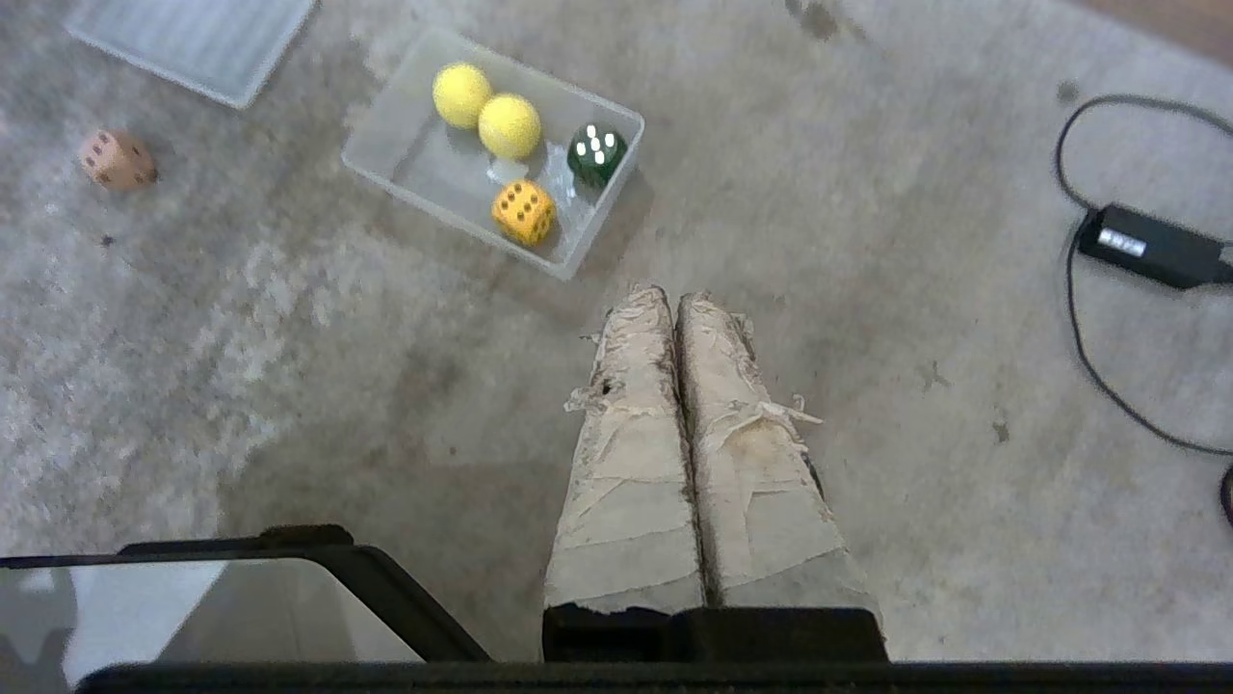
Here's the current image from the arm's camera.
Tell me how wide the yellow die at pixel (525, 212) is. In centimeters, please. 6.7 centimeters.
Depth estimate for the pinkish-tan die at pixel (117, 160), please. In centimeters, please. 68.5 centimeters.
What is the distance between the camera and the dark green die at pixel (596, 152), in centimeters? 64.0 centimeters.
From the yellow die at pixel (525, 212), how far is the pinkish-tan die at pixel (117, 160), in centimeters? 47.0 centimeters.
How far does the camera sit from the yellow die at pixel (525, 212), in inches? 25.0 inches.
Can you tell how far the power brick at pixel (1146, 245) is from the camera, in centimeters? 62.0 centimeters.
